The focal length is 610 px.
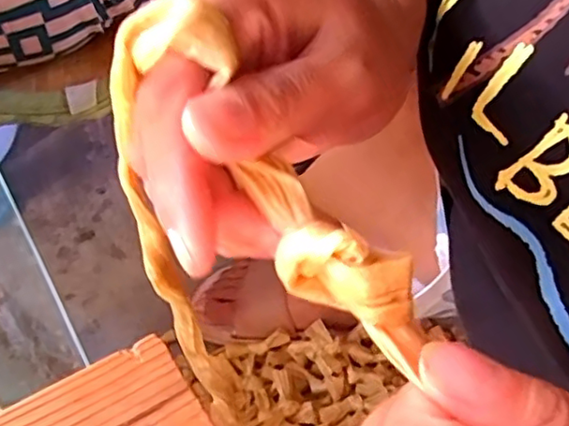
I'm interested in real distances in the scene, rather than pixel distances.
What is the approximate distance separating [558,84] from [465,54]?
0.041 metres

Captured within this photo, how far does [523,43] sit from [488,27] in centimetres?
1.7

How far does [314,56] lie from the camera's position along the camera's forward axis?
7.07 inches

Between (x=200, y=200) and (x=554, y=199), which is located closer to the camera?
(x=200, y=200)

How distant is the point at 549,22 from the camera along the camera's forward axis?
0.763 ft

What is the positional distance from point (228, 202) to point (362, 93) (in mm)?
52

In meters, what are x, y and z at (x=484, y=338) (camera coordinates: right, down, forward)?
(0.114, 0.073, 0.364)

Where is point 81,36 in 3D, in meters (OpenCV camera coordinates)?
(-0.199, -0.173, 0.585)

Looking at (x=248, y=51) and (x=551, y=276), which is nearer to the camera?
(x=248, y=51)

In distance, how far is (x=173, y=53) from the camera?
0.159 m

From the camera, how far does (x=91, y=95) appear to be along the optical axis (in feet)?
2.049

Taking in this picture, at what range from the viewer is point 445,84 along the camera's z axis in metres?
0.278

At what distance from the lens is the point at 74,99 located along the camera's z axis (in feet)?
2.049

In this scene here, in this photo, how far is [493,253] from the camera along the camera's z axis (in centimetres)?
28.3

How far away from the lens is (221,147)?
0.494 feet

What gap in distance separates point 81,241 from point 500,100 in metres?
0.630

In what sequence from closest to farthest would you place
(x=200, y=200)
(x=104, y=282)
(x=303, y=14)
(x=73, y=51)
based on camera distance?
(x=200, y=200) → (x=303, y=14) → (x=73, y=51) → (x=104, y=282)

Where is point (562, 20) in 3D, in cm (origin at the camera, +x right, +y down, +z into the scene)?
(9.9, -6.9, 22.9)

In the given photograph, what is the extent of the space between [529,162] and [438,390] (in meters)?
0.145

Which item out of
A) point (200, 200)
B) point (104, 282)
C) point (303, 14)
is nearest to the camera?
point (200, 200)

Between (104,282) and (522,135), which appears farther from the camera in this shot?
(104,282)

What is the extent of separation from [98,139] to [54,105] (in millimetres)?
227

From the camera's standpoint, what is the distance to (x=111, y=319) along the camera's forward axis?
2.419ft
